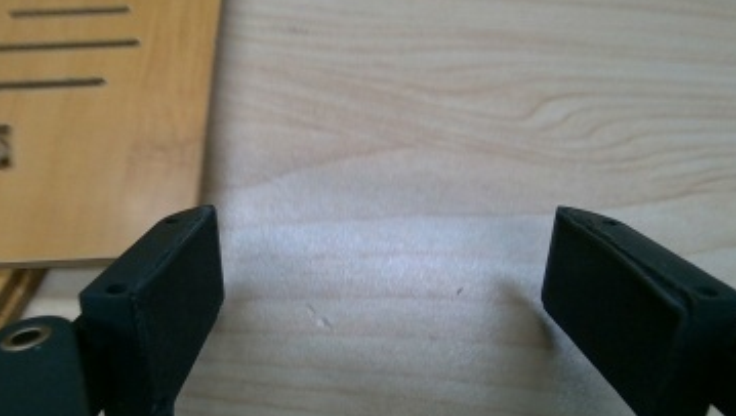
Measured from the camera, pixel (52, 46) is 11.0 cm away.
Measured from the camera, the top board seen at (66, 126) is 9.8 cm away.
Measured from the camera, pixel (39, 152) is 9.5 cm away.
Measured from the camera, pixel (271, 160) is 12.4 cm away.
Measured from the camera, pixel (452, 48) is 14.8 cm away.
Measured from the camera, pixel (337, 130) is 13.0 cm away.
